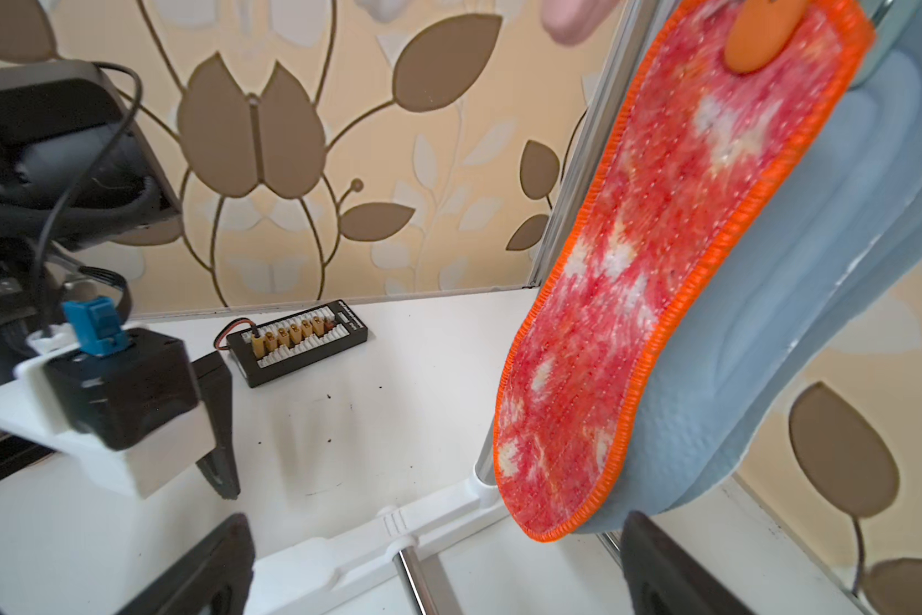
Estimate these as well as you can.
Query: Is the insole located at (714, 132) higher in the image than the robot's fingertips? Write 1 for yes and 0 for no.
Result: 1.
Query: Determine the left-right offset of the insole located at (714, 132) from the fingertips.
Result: Right by 86 millimetres.
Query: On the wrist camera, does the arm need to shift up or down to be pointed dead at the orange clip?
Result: Up.
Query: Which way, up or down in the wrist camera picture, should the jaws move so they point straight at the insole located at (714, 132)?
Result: Up.
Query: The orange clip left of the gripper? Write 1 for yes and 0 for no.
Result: 0
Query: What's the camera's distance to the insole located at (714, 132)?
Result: 115 millimetres.
